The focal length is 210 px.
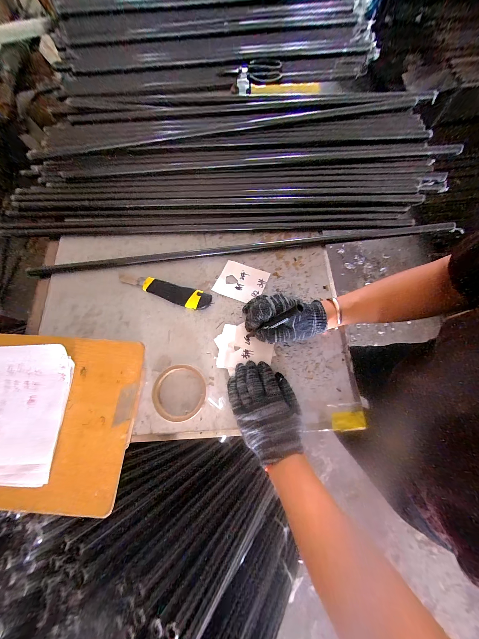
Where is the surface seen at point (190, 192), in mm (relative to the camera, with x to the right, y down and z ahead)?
(-109, -281, 467)

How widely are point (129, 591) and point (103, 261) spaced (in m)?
0.598

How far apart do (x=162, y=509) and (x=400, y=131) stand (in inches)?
41.39

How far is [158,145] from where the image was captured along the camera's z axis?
481 mm

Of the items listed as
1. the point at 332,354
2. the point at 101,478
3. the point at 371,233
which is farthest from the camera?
the point at 371,233

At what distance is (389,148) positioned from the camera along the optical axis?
0.484 meters

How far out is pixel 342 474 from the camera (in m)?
1.040

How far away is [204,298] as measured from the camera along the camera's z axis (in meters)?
0.408

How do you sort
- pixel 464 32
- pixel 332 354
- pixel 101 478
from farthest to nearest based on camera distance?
pixel 464 32, pixel 332 354, pixel 101 478

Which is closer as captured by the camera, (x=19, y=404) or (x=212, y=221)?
(x=19, y=404)

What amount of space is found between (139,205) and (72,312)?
0.868 feet

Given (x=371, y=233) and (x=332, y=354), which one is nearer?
(x=332, y=354)

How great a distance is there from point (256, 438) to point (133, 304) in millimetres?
322

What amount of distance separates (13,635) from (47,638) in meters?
0.048

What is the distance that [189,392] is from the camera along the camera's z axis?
0.370m

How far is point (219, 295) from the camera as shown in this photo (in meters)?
0.425

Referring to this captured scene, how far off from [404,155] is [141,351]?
0.676 metres

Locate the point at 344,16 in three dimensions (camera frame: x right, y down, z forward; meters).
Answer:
(0.304, -0.881, 0.614)

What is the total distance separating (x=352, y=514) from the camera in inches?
38.61

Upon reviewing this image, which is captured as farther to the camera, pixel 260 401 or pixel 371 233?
pixel 371 233

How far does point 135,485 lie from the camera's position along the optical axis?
519 millimetres

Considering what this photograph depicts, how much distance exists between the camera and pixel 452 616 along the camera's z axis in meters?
0.838

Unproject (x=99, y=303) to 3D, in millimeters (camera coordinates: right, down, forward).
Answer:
(-273, -30, 410)
